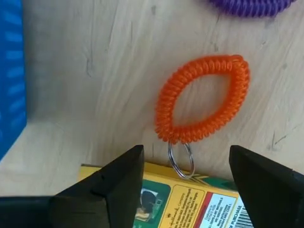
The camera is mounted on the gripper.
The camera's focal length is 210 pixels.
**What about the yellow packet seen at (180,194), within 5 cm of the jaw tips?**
Yep

